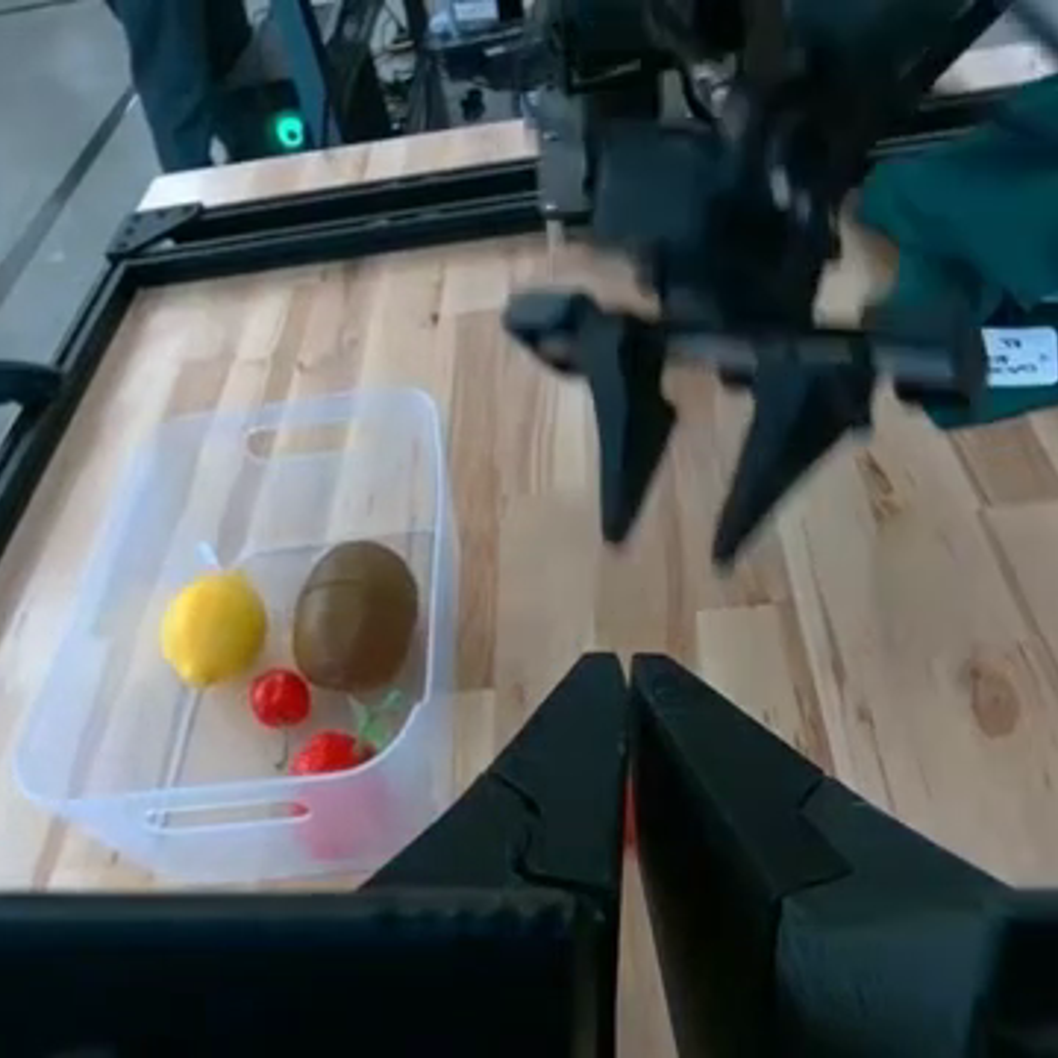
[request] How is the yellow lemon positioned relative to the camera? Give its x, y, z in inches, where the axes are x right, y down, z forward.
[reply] (-6.0, 1.3, 16.8)
